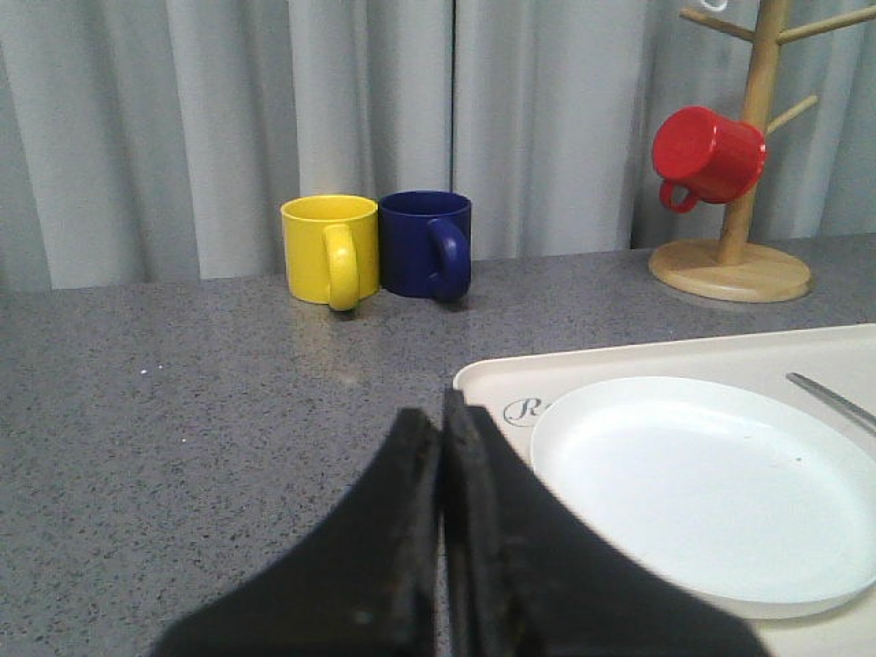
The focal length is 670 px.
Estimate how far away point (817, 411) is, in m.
0.447
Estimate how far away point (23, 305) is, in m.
0.618
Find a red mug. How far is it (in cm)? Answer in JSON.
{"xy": [706, 153], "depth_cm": 55.4}
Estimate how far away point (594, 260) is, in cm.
71.9
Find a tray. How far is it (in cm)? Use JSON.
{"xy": [515, 389], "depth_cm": 47.5}
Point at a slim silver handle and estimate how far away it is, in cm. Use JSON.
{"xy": [838, 403], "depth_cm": 45.3}
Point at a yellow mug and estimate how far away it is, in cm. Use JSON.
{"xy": [330, 229], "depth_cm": 57.9}
